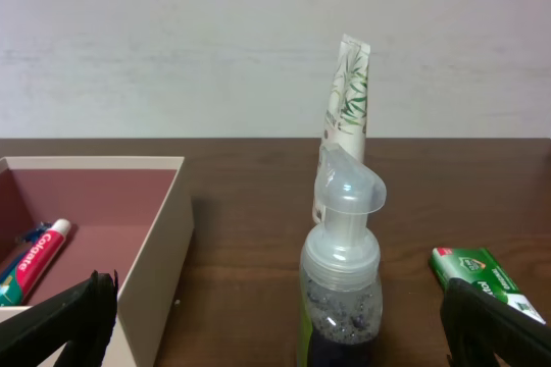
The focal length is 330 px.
Which vertical edge of the frame is the closest one to the toothpaste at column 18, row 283, left or right?

Left.

If x were measured leftward from the right edge, which of the toothpaste and the image centre would have the higher x, the centre or the object?

The object.

